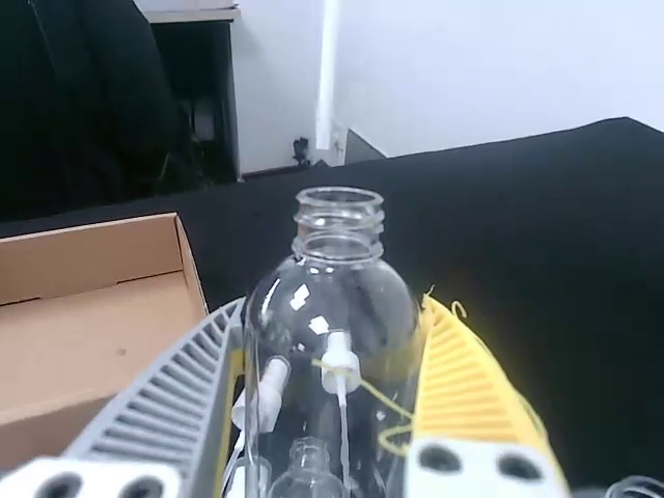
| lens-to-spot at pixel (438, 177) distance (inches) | 22.4 |
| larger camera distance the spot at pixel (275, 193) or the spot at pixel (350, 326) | spot at pixel (275, 193) |
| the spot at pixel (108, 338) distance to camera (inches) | 13.3 |
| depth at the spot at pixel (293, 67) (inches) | 62.0 |
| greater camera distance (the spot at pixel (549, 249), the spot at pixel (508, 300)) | spot at pixel (549, 249) |
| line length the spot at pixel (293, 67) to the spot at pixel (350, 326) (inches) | 62.5 |
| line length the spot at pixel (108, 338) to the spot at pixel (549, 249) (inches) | 14.9 |
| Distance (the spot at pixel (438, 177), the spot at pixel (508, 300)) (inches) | 9.1 |
